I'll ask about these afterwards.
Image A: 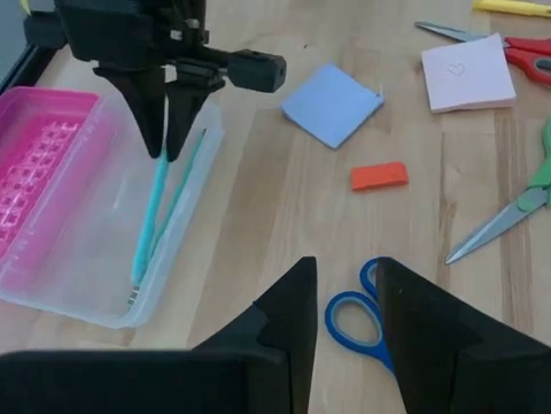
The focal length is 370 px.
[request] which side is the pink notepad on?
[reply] right
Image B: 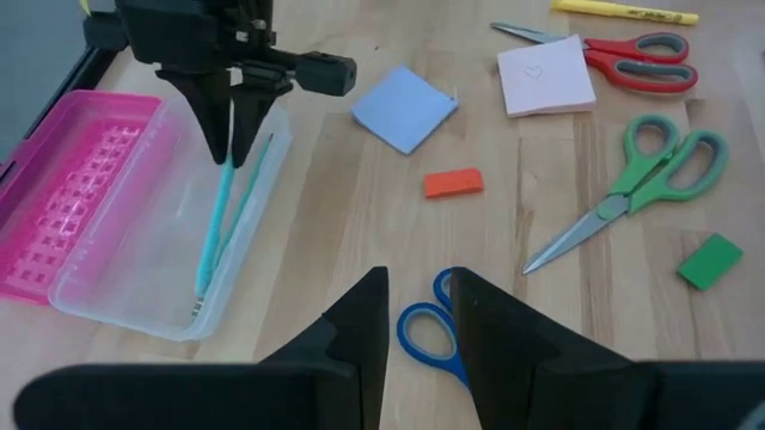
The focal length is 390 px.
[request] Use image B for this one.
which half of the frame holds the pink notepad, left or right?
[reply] right
